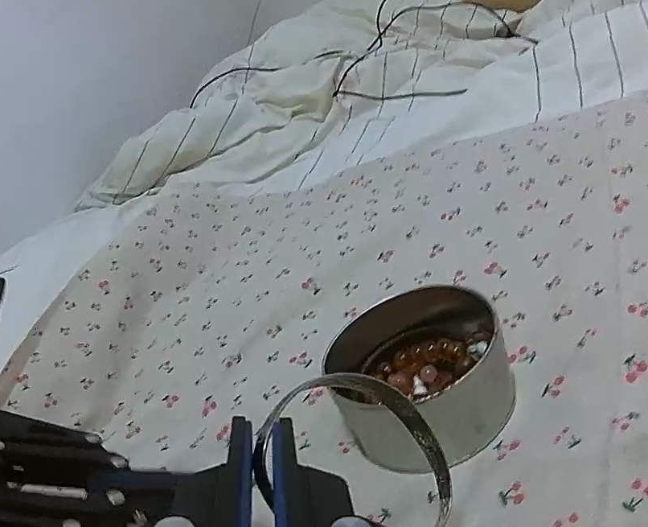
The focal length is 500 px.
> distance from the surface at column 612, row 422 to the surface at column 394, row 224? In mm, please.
Approximately 286 mm.
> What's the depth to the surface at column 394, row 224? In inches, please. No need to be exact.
Approximately 18 in.
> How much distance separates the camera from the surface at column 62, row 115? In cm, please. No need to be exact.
Approximately 86 cm.
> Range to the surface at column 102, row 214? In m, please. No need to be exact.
Approximately 0.73 m.
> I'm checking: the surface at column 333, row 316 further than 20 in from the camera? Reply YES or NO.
NO.
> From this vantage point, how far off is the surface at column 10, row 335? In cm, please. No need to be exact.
Approximately 46 cm.
